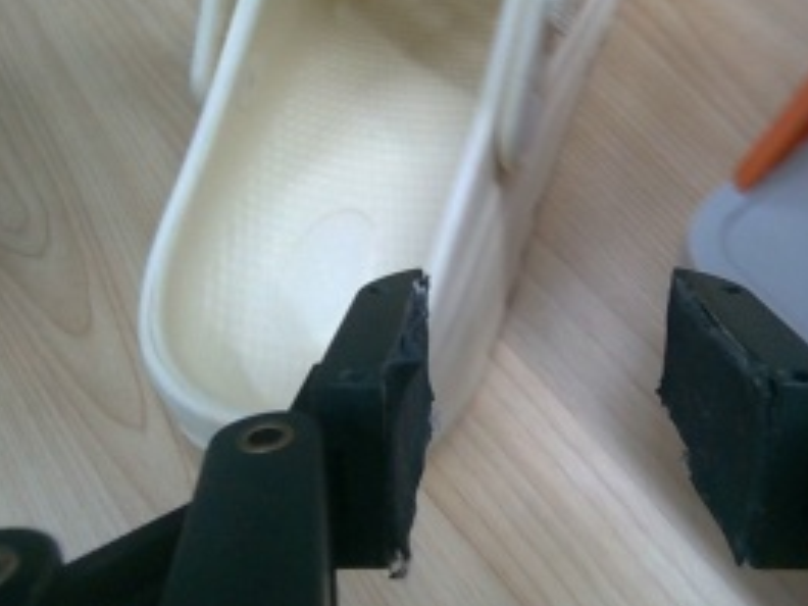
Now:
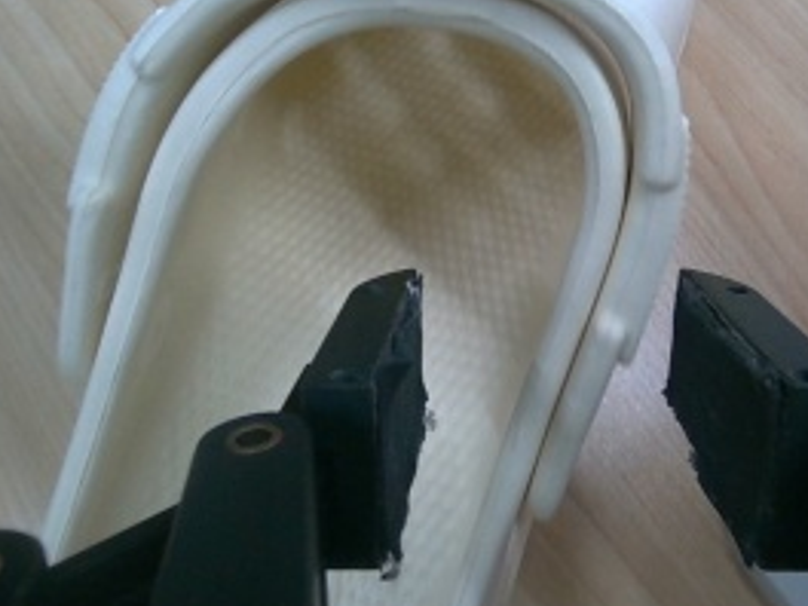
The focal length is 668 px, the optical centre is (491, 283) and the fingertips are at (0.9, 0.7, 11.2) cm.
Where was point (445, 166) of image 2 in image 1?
[451, 22]
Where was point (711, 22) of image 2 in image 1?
out of view
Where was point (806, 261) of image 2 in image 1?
[740, 92]
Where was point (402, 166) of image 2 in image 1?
[421, 24]
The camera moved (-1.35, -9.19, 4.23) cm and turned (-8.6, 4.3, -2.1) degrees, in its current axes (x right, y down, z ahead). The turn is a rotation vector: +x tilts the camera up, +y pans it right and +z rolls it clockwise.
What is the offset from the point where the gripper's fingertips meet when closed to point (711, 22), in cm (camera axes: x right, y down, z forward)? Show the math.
Same point in image 1: out of view, so can't triangulate
Depth ≈ 20.3 cm
Right of the camera = (x - centre x) · depth / focal length = (711 - 491) · 20.3 / 668 = 6.7 cm
Down from the camera = (y - centre y) · depth / focal length = (22 - 283) · 20.3 / 668 = -7.9 cm
Offset = (right, down, depth) - fingertips = (6.7, -7.9, 20.3) - (0.9, 0.7, 11.2) = (5.8, -8.6, 9.1) cm
Between the fingers? no
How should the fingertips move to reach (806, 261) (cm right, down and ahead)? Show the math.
Same point in image 1: (740, 92)
Lens distortion: small
Corrected for the turn = (740, 92) rotated by (8.6, -4.3, 2.1) degrees = (705, -7)
Shift in y = -7 - 261 = -268 px
Pixels from centre = -7 - 283 = -290 px
Depth = (focal length · move down - pixels from centre · move ahead) / shift = (668 · (-9.19) - (-290) · 4.23) / (-268) = (-6138.92 - (-1226.7)) / (-268) = -4912.22 / (-268) = 18.3 cm
Right of the camera = (x - centre x) · depth / focal length = (806 - 491) · 18.3 / 668 = 8.6 cm
Down from the camera = (y - centre y) · depth / focal length = (261 - 283) · 18.3 / 668 = -0.6 cm
Offset = (right, down, depth) - fingertips = (8.6, -0.6, 18.3) - (0.9, 0.7, 11.2) = (7.7, -1.3, 7.1) cm
Between the fingers? no
